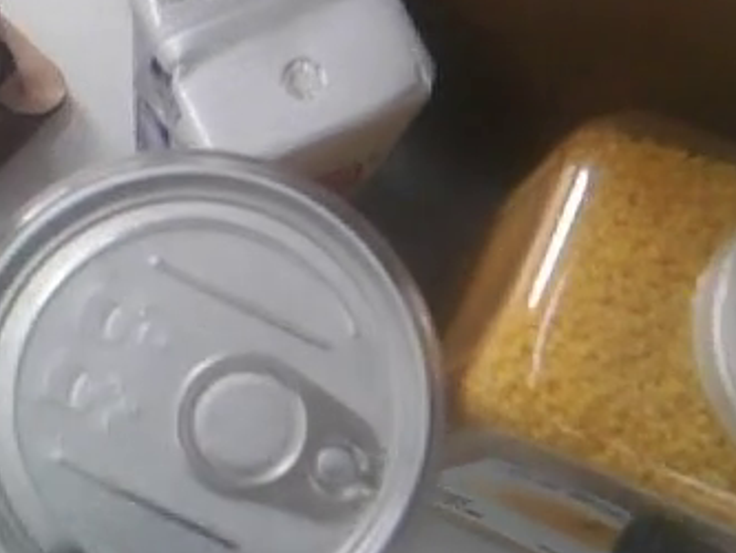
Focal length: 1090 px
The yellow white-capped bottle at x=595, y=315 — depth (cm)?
Roughly 16.0 cm from the viewpoint.

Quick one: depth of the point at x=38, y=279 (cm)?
Approximately 15.3 cm.

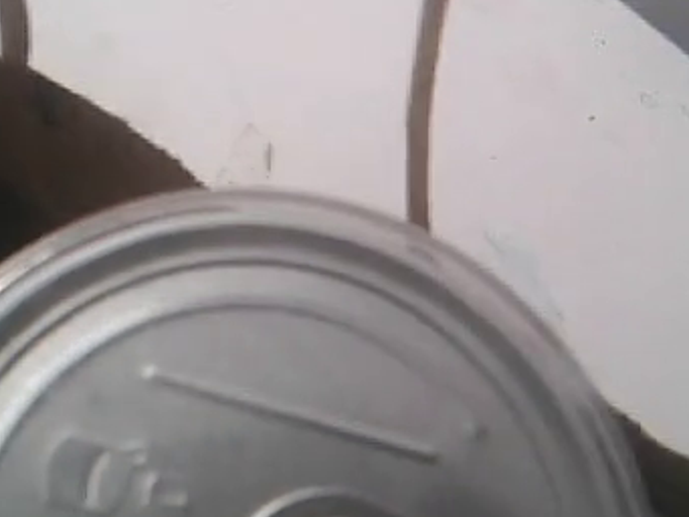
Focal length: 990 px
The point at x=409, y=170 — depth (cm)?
Roughly 47.9 cm from the viewpoint.

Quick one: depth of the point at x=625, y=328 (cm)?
Approximately 46.7 cm.

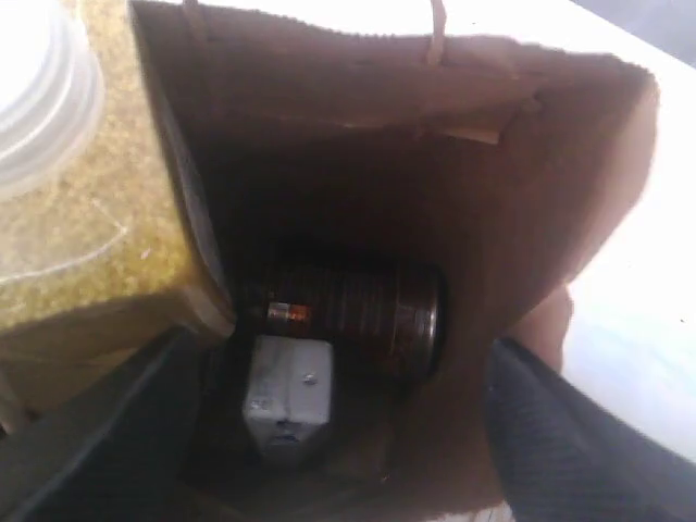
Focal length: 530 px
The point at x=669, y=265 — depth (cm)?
Roughly 41.4 cm from the viewpoint.

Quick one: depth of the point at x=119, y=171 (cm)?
Approximately 10.3 cm.

